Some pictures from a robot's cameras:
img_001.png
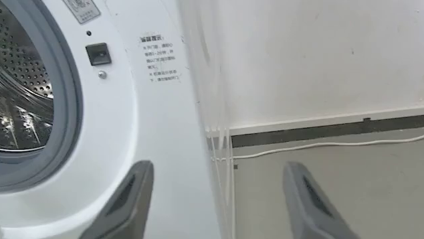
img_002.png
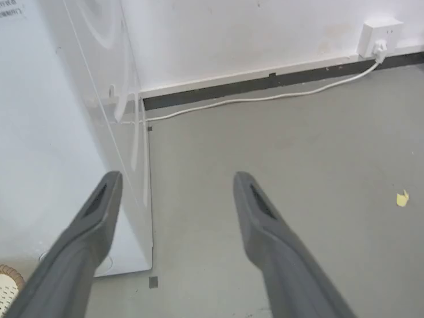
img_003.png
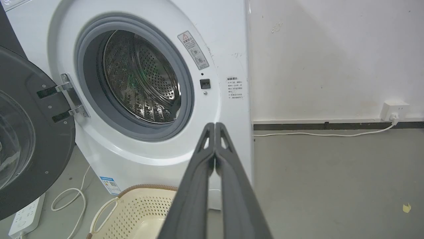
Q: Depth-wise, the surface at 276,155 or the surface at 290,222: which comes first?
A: the surface at 290,222
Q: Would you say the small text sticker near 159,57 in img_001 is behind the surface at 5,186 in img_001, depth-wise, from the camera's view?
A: no
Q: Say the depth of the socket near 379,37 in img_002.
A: 0.834 meters
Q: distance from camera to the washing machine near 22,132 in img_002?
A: 0.242 meters
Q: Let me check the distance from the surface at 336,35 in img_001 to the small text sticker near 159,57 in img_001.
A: 0.647 meters
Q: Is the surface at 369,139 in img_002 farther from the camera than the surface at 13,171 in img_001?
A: yes
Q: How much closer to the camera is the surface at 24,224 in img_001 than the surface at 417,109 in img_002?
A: 0.319 meters
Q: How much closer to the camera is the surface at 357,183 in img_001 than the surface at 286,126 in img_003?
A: 0.132 meters
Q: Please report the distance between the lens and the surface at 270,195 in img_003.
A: 0.619 meters
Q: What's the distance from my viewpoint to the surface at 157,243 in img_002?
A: 0.546 meters
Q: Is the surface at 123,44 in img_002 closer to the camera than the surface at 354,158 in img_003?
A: yes
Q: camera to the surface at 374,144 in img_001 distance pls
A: 0.910 meters
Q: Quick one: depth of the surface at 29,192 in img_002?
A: 0.295 meters
